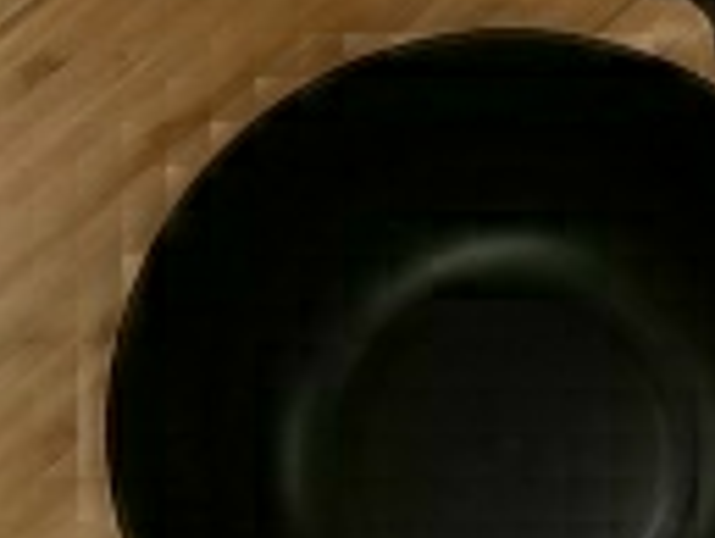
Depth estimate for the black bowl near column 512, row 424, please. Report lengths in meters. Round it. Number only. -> 0.42
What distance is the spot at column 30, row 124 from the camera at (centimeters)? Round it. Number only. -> 46
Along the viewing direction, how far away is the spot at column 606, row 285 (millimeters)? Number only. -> 420
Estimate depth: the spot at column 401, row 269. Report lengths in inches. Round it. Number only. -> 17
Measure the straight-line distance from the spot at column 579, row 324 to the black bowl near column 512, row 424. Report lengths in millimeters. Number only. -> 30
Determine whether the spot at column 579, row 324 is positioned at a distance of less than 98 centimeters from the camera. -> yes
